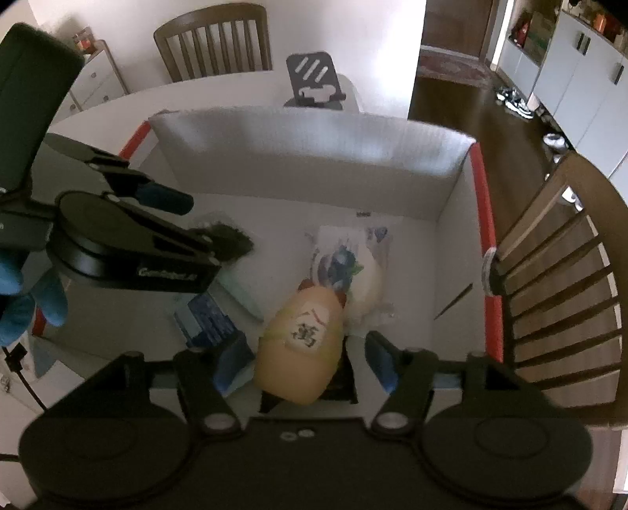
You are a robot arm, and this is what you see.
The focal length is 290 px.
From the viewpoint of this photo, the spot at [105, 236] is 8.5 centimetres away.
Between the spot at [288, 130] and the spot at [79, 246], the distance is 17.9 centimetres.
Compared with the spot at [79, 246], the spot at [469, 184] is farther from the lens by 10.8 centimetres.
Looking through the camera, the spot at [317, 210] is about 28.5 centimetres away.
The distance between the camera and the spot at [385, 275] comes out to 24.7 centimetres.
